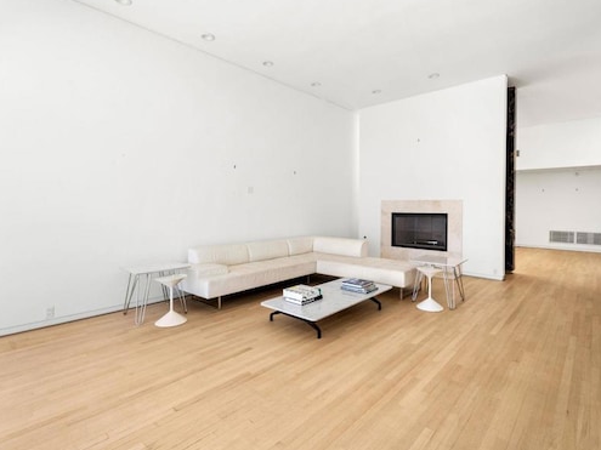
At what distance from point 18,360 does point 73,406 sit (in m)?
1.12

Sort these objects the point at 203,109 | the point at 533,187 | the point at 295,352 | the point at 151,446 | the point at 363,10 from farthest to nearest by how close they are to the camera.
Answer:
the point at 533,187, the point at 203,109, the point at 363,10, the point at 295,352, the point at 151,446

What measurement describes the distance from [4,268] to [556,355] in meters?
5.21

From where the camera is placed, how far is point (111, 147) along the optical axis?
4.03 m

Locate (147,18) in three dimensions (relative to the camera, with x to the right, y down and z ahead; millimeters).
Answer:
(-1841, -2515, 4006)

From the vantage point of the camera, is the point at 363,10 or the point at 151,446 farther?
the point at 363,10

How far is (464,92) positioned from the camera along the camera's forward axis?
5700 mm

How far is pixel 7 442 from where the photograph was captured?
1959 millimetres

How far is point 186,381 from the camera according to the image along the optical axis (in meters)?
2.53

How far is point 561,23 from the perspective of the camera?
12.1 ft

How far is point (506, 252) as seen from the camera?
19.5 feet

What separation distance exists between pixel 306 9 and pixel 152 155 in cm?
264

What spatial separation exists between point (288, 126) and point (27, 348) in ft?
15.6

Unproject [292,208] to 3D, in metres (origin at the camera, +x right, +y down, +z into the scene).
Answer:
(-0.14, -0.34, 6.25)

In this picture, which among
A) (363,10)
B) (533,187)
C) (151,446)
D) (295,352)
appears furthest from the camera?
(533,187)

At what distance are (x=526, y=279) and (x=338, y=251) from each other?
3381 mm

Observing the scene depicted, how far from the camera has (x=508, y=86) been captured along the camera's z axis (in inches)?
223

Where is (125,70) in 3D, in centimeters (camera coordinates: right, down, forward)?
(-214, -191, 411)

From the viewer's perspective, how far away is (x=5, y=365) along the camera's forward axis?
2.87 metres

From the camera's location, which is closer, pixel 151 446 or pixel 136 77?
pixel 151 446

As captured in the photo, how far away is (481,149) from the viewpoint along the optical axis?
18.2ft

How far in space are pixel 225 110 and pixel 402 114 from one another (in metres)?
3.71

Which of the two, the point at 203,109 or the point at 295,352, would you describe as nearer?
the point at 295,352
